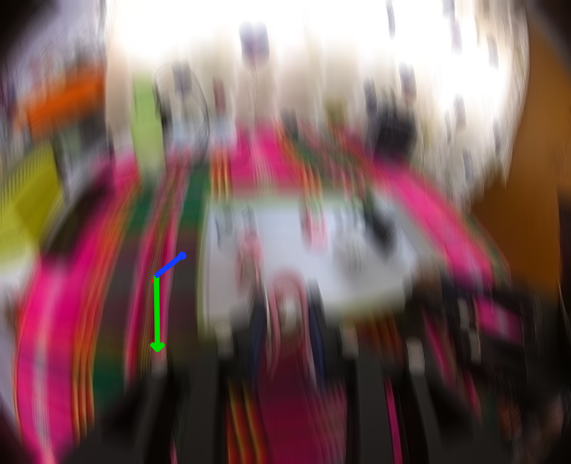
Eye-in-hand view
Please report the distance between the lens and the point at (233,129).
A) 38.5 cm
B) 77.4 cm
A
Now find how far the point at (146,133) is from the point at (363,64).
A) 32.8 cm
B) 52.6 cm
B
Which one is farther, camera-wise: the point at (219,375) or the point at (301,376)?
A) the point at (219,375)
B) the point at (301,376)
B
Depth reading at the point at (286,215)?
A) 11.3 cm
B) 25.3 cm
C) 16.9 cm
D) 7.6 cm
B
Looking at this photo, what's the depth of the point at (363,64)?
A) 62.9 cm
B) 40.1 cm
B
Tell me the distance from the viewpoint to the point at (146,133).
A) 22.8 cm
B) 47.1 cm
A
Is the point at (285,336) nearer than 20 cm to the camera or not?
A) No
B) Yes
B
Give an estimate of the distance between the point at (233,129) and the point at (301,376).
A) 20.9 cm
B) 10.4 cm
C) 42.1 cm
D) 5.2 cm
C
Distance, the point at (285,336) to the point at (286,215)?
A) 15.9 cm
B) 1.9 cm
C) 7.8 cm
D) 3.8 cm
A
